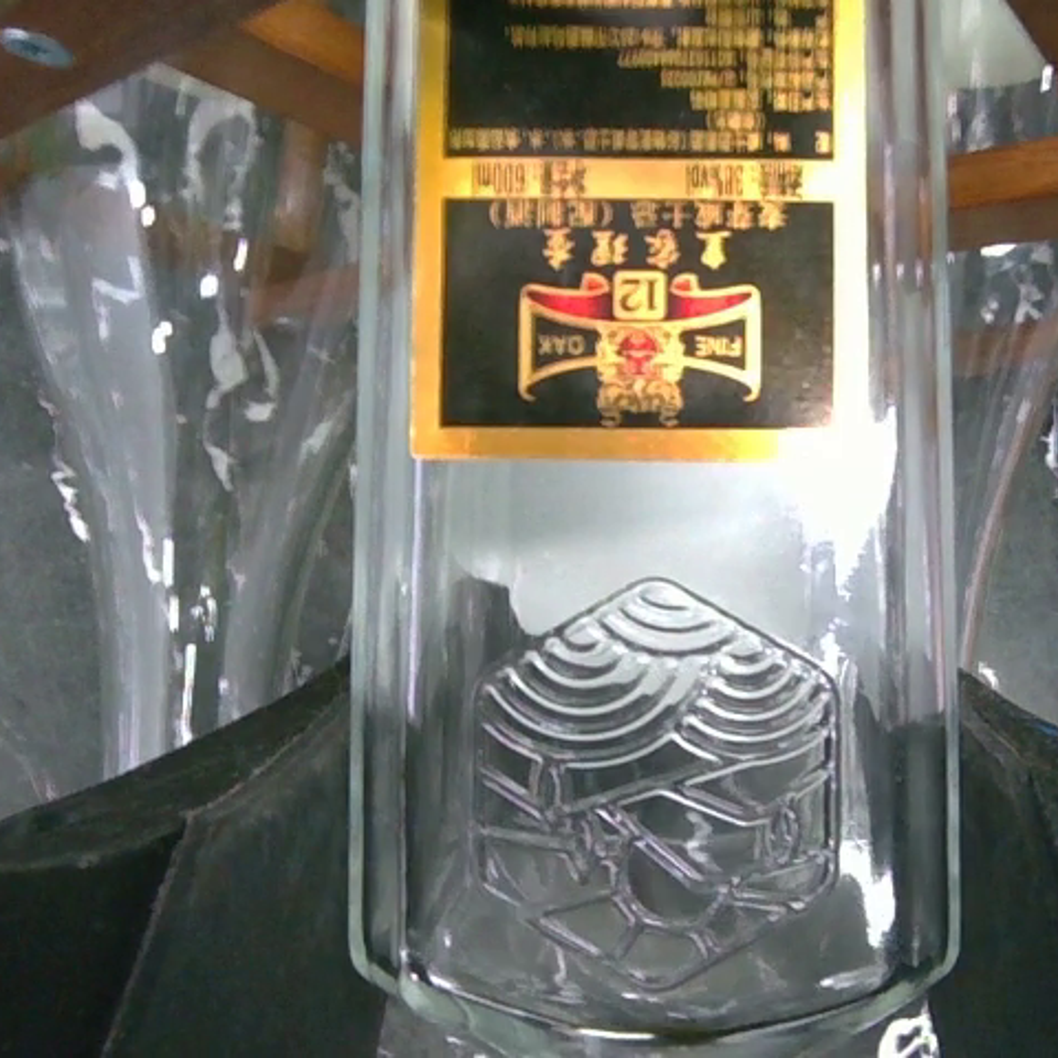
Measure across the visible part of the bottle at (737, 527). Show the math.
Actual span ≈ 6.3 cm
Opposite edges: (360, 527), (948, 527)
Apparent span = 948 - 360 = 588 px
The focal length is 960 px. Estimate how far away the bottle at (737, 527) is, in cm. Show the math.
Depth = focal length × actual span / apparent span = 960 × 6.3 / 588 = 10.3 cm
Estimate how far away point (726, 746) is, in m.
0.096
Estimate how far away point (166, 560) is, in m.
0.248
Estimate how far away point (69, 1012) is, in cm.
6.0
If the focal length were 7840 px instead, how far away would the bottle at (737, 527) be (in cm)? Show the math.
Depth = focal length × actual span / apparent span = 7840 × 6.3 / 588 = 84.0 cm
